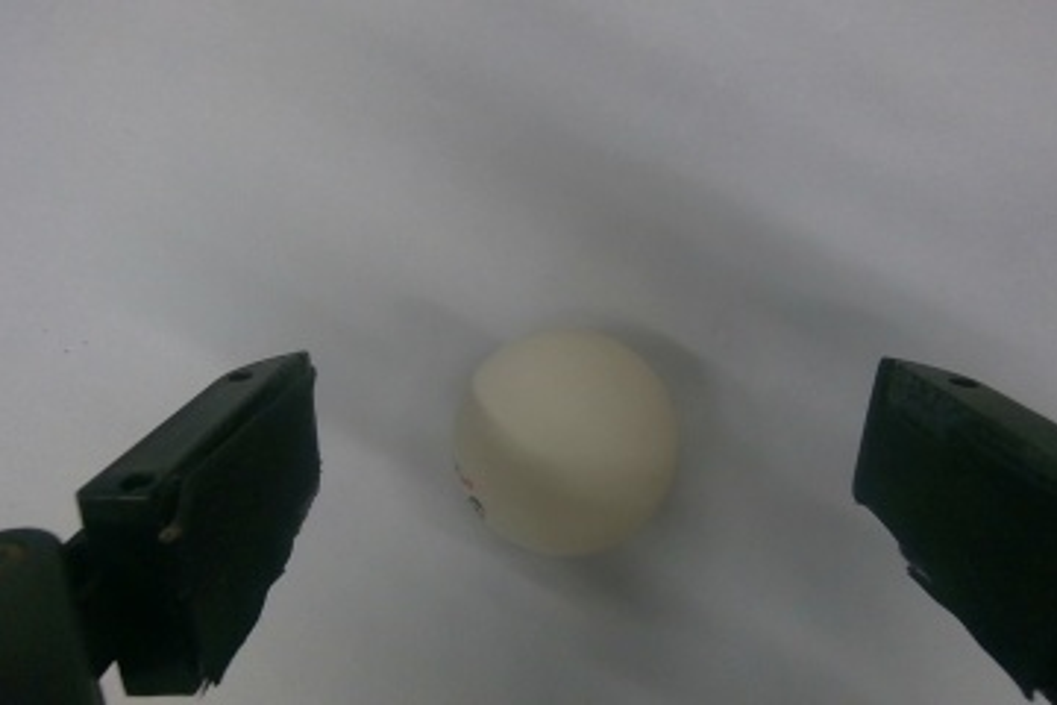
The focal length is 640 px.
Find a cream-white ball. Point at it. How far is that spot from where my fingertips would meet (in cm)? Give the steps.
Where the fingertips would meet: pixel (572, 389), depth ≈ 11.2 cm
Cream-white ball: pixel (568, 424), depth ≈ 10.2 cm
Forward = object depth - fingertip depth = 10.2 - 11.2 = -1.0 cm
Right of the fingertips ≈ -0.1 cm
Down from the fingertips ≈ 0.5 cm
Straight-line distance = √(forward² + right² + down²) = √((-1.0)² + (-0.1)² + 0.5²) = 1.1 cm
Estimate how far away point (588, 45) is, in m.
0.148
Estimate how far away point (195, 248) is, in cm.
14.3
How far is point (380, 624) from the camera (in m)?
0.135
